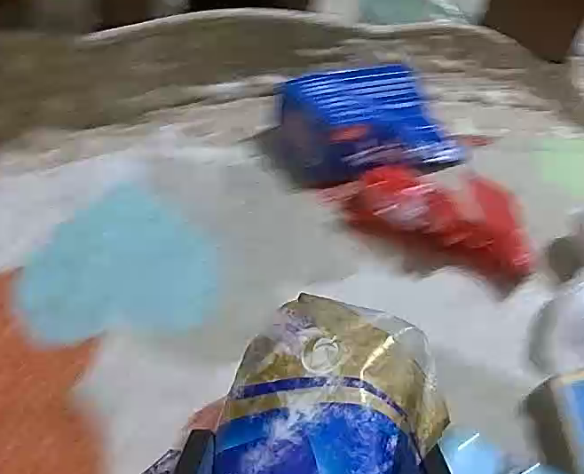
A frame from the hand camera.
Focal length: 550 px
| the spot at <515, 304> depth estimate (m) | 0.254 |
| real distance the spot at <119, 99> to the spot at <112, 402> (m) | 0.162 |
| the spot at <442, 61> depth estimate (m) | 0.346 |
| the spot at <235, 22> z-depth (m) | 0.273 |
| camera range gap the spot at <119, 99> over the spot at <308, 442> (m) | 0.176 |
